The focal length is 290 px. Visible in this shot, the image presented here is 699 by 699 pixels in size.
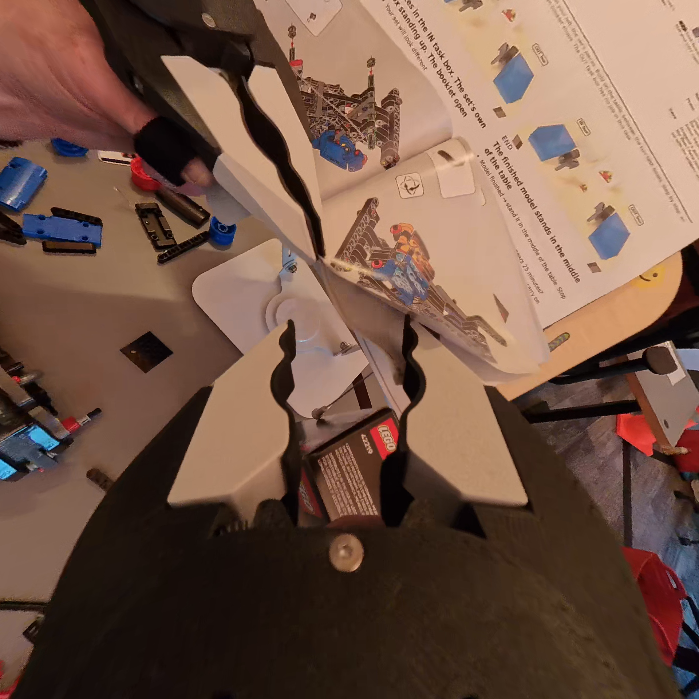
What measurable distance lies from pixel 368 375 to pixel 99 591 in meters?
0.40

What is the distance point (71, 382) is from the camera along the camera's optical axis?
0.27 m

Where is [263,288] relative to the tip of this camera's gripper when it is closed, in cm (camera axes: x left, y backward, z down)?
(11.5, -23.8, -6.6)

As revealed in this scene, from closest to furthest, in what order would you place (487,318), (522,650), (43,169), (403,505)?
(522,650) → (403,505) → (487,318) → (43,169)

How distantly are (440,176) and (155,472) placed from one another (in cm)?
22.3

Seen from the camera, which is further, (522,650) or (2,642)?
(2,642)

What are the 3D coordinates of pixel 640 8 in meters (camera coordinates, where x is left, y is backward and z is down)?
(-0.210, -0.211, -0.246)

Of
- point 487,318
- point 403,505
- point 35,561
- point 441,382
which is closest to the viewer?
point 441,382

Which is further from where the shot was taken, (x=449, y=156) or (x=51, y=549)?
(x=51, y=549)

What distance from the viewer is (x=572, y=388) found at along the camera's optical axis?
224.5 centimetres

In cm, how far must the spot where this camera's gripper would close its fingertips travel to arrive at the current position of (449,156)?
14.3

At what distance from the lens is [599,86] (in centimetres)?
20.9

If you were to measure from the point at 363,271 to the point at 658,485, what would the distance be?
12.123 feet

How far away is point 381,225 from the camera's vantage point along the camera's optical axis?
0.630 feet

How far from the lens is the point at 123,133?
0.17 m

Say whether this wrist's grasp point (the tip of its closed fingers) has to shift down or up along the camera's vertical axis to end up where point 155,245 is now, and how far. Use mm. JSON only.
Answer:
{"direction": "up", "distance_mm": 104}

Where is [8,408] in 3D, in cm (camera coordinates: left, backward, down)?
(21.3, -18.3, 3.7)

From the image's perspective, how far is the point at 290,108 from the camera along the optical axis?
164 millimetres

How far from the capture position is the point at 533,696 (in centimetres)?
3.6

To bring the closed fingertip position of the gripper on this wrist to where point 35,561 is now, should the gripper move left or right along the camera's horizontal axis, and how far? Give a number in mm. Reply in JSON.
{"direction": "left", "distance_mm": 241}

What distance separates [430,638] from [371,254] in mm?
178

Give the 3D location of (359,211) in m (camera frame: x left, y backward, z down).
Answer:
(-0.007, -0.192, -0.090)

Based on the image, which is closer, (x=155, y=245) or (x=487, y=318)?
(x=487, y=318)

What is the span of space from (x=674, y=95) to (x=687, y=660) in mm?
2476

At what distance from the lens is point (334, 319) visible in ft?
1.41

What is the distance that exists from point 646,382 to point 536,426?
2.693ft

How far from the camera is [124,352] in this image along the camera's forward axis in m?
0.29
